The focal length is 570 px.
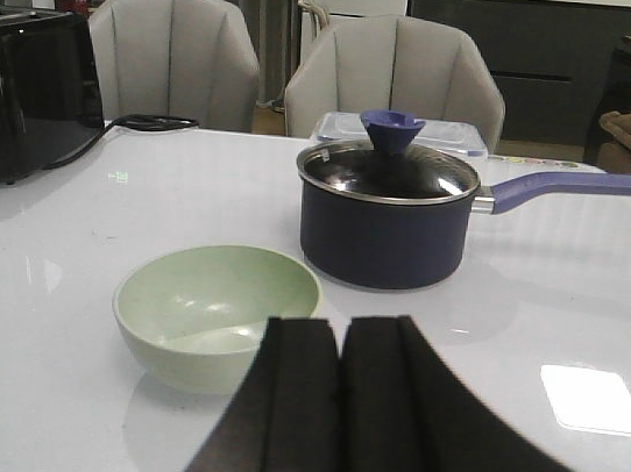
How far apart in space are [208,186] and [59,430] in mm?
398

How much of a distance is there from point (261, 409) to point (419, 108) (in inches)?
50.97

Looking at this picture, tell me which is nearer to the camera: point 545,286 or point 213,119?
point 545,286

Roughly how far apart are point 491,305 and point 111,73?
4.241 feet

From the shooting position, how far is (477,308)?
496 mm

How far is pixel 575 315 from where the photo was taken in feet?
1.63

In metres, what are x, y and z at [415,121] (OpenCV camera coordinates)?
(0.092, -0.106, 0.525)

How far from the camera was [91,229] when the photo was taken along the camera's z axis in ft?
1.92

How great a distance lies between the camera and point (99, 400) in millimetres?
376

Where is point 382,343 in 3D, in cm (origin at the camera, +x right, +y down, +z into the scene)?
(1.2, 1.9, 10.5)

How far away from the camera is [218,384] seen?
35.0 cm

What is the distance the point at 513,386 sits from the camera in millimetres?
408

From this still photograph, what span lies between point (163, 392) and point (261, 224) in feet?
0.87

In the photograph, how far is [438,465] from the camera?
75 millimetres

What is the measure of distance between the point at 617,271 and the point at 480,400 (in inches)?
22.07

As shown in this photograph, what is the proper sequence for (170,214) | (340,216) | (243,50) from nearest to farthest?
(340,216), (170,214), (243,50)

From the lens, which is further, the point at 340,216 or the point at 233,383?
the point at 340,216

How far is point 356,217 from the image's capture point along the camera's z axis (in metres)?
0.48

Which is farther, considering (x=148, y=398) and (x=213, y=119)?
(x=213, y=119)

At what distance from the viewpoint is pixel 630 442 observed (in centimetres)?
36.6

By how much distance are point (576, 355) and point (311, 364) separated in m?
0.41

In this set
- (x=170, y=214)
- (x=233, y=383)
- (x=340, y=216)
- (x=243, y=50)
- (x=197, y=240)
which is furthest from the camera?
(x=243, y=50)

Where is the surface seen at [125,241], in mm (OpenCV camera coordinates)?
(-186, 5, 568)
